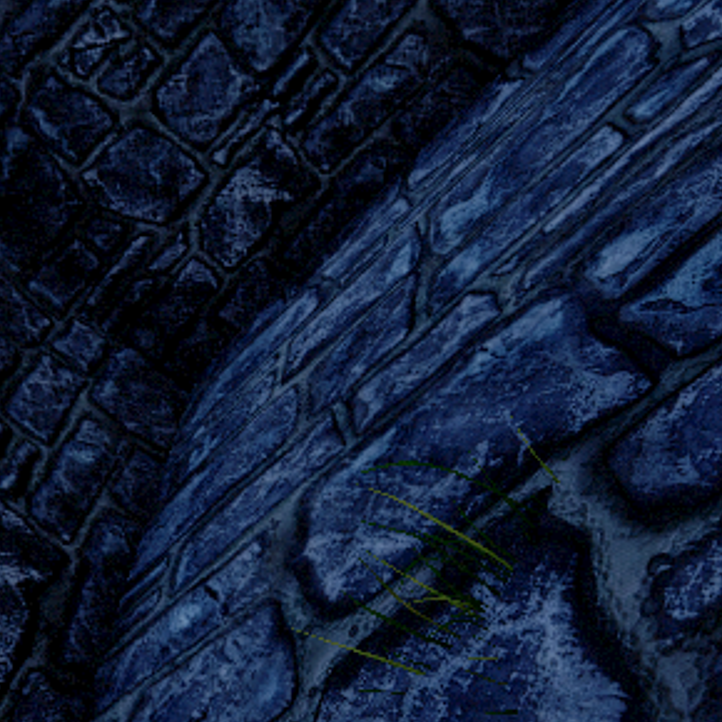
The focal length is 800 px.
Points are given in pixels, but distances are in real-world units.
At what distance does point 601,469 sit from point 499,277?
1526mm

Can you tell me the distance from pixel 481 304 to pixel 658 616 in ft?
6.39

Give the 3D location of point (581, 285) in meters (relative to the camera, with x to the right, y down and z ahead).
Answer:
(0.78, -0.27, 2.98)

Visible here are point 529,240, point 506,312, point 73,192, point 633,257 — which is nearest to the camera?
point 633,257

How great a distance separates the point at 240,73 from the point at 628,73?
304 centimetres

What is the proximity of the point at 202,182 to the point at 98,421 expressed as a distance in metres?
2.16

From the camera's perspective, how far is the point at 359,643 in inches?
95.7

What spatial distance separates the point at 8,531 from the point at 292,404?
169 centimetres

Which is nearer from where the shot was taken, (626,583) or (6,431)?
(626,583)

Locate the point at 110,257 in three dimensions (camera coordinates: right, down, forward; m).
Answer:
(-2.12, -0.86, 6.57)

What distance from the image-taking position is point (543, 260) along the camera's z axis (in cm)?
336

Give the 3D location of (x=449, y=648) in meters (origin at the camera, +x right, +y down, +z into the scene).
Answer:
(0.23, 0.77, 2.12)

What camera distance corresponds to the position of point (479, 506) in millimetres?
2481

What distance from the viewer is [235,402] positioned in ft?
17.8

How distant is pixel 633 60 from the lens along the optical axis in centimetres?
419

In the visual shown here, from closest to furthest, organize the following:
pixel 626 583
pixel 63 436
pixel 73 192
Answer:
1. pixel 626 583
2. pixel 63 436
3. pixel 73 192

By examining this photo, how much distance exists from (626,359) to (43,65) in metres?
5.24

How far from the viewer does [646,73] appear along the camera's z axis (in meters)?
3.95

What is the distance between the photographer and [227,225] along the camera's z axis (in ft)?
21.4

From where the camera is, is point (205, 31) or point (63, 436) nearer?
point (63, 436)

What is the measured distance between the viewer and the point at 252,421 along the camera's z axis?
4.82m

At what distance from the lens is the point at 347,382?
13.4ft

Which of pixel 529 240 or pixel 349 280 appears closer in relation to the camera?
pixel 529 240
